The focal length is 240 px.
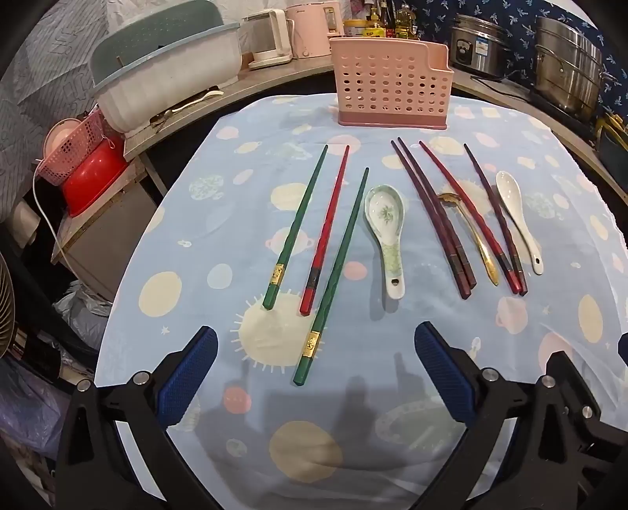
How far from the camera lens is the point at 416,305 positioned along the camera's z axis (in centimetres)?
17.1

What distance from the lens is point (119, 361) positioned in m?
0.160

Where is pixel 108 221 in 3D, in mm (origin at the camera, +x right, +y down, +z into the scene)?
(-506, -83, 427)

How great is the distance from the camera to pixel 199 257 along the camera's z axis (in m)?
0.230

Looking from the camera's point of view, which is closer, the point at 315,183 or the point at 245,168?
the point at 315,183

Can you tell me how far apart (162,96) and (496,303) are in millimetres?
699

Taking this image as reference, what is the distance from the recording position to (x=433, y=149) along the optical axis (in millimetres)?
283

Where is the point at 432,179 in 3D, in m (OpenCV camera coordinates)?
(0.139, -0.089, 0.252)

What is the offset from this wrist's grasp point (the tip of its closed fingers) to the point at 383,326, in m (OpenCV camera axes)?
(0.051, 0.018, 0.036)

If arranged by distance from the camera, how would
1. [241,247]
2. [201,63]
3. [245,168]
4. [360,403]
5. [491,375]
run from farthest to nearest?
[201,63]
[245,168]
[241,247]
[360,403]
[491,375]

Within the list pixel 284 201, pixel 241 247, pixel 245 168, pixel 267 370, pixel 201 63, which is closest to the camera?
pixel 267 370

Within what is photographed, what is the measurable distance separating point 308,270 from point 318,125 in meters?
0.266

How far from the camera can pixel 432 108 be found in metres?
0.298

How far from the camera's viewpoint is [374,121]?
0.333 meters

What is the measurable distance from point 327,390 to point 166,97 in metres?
0.645

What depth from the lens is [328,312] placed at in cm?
17.9

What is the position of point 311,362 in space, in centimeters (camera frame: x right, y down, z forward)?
(-0.2, 7.5, 15.7)

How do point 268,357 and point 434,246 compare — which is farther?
point 434,246

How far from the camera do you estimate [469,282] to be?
170 mm

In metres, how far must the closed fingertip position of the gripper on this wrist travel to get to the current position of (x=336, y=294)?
0.060

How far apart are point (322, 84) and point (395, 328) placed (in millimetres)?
644

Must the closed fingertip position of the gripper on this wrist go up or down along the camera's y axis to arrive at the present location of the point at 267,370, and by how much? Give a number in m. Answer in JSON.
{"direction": "down", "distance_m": 0.048}

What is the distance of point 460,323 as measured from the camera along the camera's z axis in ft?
0.508

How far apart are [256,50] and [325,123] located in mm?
596

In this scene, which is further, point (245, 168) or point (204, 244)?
point (245, 168)

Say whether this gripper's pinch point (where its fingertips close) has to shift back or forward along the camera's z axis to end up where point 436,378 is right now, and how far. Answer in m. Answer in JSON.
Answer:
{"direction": "back", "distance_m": 0.046}

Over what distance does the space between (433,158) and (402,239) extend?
150 millimetres
